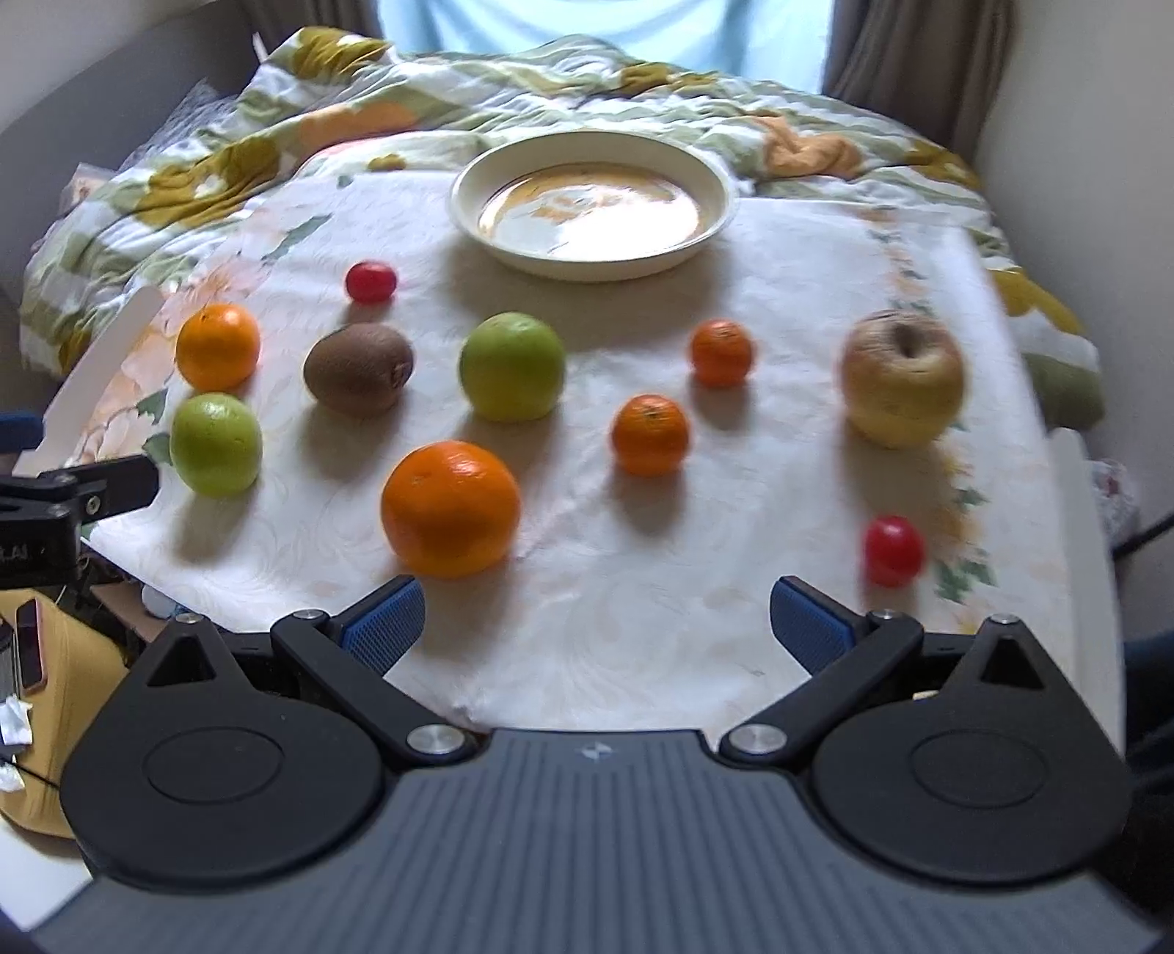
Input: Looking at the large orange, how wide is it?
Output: 0.06 metres
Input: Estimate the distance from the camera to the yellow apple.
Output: 0.22 metres
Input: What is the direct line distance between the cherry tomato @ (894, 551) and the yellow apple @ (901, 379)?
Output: 0.08 metres
